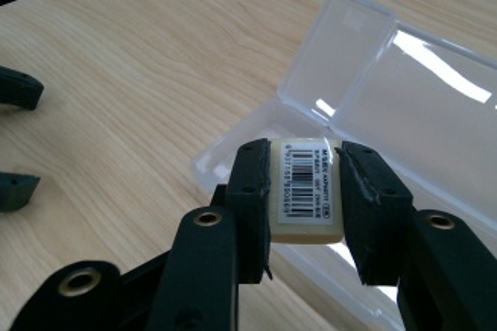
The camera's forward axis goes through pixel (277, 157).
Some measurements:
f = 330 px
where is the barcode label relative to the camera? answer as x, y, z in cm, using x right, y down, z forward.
(0.9, -0.1, 10.3)
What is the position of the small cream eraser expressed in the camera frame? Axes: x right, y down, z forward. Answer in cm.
(0.8, 1.5, 9.4)
